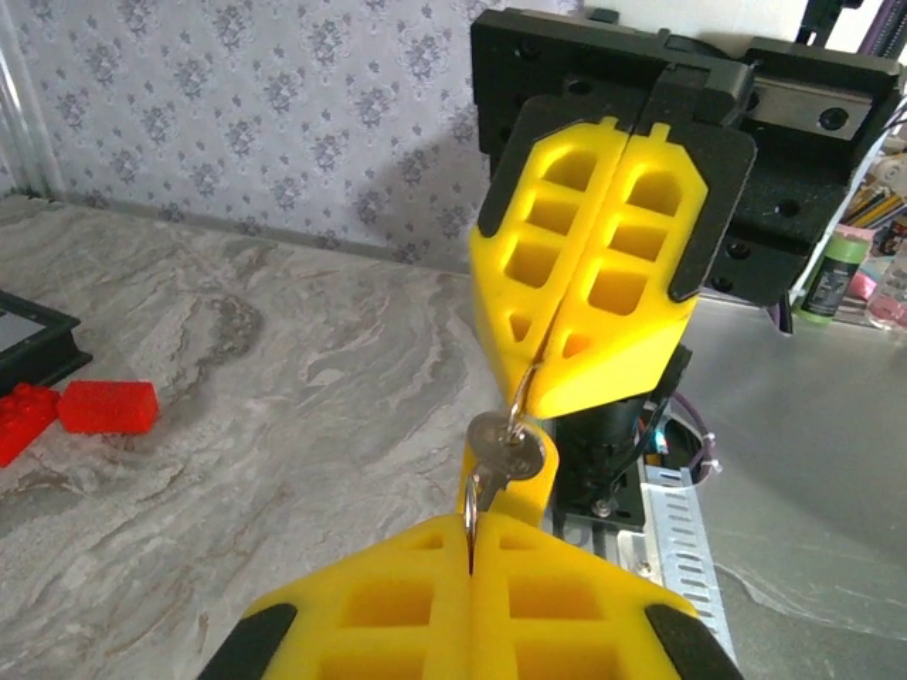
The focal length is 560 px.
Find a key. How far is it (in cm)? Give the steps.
Pixel: (508, 452)
Opposite edges: (476, 462), (543, 455)
Apparent span = sqrt((543 - 476)^2 + (462 - 455)^2) = 67 px
True span: about 1.4 cm
Depth = focal length * true span / apparent span = 560 * 1.4 / 67 = 11.7 cm
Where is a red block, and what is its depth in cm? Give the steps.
Pixel: (95, 407)
Opposite edges: (107, 381), (107, 432)
Apparent span = 432 - 381 = 51 px
True span: about 3.9 cm
Depth = focal length * true span / apparent span = 560 * 3.9 / 51 = 42.8 cm
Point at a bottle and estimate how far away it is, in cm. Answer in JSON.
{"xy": [886, 310], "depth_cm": 72.0}
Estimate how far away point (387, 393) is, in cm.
50.7
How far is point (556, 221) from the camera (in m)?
0.12
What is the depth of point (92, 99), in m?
0.72
